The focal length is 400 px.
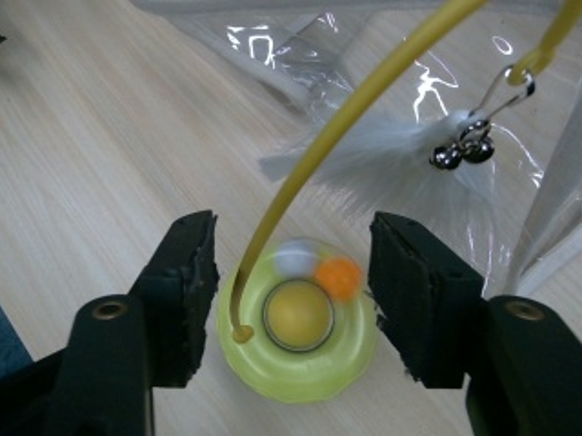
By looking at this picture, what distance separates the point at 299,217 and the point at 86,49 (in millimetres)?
212

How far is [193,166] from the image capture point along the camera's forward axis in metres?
0.276

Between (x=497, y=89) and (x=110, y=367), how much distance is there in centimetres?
31.1

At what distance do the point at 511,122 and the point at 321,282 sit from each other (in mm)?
186

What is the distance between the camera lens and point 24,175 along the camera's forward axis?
0.273 meters

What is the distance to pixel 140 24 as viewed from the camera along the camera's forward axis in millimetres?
300

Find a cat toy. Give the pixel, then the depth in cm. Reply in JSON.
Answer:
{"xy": [297, 329], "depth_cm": 19.6}

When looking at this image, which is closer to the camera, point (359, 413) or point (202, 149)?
point (359, 413)

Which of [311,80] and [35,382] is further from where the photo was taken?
[311,80]

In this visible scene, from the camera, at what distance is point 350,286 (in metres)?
0.208

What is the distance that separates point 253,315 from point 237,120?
0.147 m

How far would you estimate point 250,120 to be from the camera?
28.4 centimetres

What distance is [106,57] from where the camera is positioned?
29.4 centimetres

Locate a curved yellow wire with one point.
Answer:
[348, 117]

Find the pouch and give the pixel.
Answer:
(437, 55)

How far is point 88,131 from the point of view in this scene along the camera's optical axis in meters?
0.281

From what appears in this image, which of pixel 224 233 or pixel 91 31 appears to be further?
pixel 91 31

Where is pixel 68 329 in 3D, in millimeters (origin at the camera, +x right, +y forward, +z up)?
(-148, 251, -75)

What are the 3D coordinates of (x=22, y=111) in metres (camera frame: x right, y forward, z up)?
(-0.204, 0.284, 0.081)

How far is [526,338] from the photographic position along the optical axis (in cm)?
6.4
